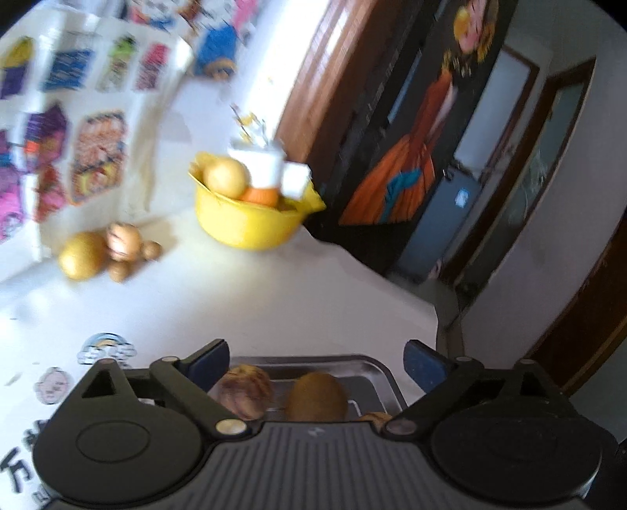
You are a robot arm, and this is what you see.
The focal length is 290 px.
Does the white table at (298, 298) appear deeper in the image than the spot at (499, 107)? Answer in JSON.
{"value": false}
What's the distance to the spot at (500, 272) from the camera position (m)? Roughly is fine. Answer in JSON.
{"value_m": 1.35}
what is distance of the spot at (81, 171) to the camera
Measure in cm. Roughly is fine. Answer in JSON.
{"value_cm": 23}
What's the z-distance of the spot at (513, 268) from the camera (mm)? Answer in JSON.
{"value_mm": 1217}
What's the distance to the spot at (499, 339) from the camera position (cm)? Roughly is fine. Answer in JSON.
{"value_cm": 106}
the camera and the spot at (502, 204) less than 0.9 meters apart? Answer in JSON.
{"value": false}
